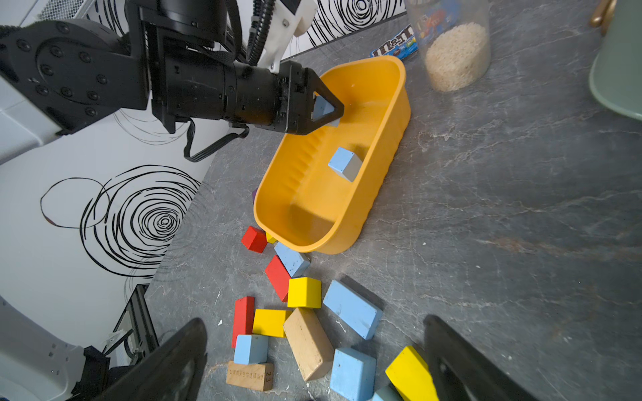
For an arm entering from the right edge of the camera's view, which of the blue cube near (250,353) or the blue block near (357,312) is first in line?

The blue block.

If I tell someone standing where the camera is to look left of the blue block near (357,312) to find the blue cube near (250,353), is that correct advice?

Yes.

